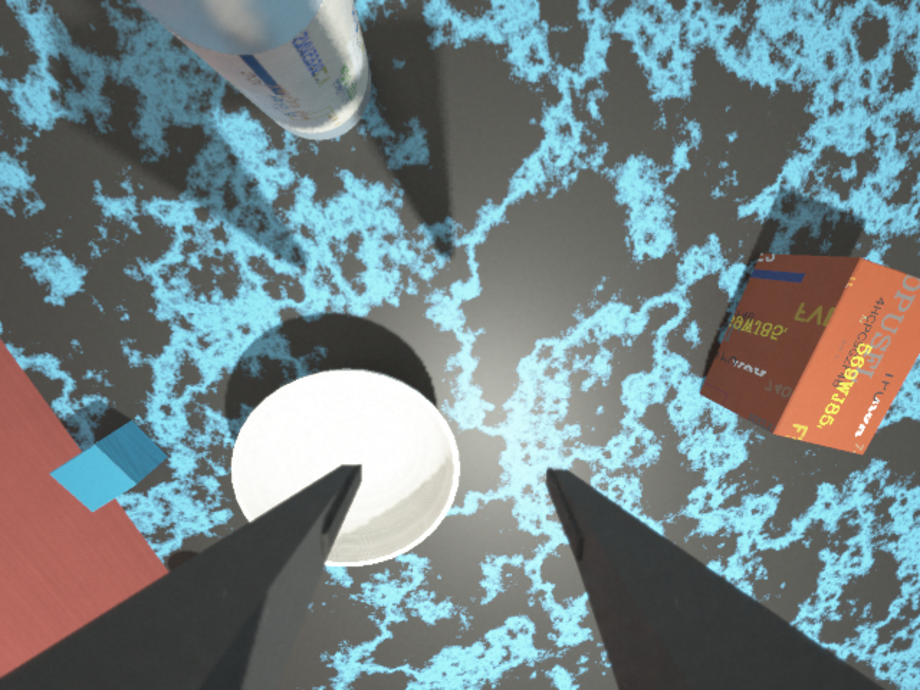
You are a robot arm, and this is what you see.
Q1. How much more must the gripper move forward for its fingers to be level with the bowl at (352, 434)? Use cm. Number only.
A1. 11

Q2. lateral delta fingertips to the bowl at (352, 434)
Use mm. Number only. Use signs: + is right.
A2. -66

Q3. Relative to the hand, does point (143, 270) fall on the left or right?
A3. left

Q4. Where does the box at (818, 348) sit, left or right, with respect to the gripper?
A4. right

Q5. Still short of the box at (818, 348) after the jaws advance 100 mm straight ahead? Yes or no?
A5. No.

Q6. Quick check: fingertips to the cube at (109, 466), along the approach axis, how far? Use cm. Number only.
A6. 7

